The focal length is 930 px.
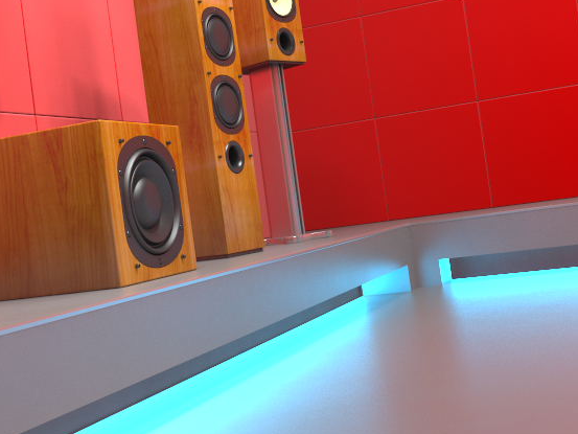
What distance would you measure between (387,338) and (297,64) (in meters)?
1.28

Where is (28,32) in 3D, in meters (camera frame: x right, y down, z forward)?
(-0.79, -0.56, 2.79)

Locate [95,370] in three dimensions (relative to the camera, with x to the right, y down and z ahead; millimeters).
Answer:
(-317, 252, 1537)

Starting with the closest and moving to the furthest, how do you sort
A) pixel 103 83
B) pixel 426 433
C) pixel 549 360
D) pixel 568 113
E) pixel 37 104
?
1. pixel 426 433
2. pixel 549 360
3. pixel 37 104
4. pixel 103 83
5. pixel 568 113

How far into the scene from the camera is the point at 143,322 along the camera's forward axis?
169 centimetres

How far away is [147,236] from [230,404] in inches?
17.7

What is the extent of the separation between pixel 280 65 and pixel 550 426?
7.11ft

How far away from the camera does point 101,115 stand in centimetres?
312

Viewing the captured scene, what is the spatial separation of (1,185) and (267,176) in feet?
4.65

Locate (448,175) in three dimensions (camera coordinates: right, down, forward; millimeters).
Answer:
(752, -197, 4349)

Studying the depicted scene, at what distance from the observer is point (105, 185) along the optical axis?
1.97m

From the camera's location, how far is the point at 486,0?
4238 mm

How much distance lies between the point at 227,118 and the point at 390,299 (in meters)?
0.97

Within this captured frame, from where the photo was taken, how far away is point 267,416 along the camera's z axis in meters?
1.70

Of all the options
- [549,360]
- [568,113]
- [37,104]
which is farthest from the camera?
[568,113]

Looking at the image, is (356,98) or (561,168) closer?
(561,168)

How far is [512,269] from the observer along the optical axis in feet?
12.1

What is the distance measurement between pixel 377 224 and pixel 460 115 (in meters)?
0.67

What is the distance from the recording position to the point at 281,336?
2755 mm

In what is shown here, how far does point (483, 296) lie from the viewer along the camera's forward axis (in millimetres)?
3048

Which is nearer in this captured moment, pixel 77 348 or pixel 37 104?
pixel 77 348

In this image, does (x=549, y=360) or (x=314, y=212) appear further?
(x=314, y=212)

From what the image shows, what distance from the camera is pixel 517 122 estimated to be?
422 cm
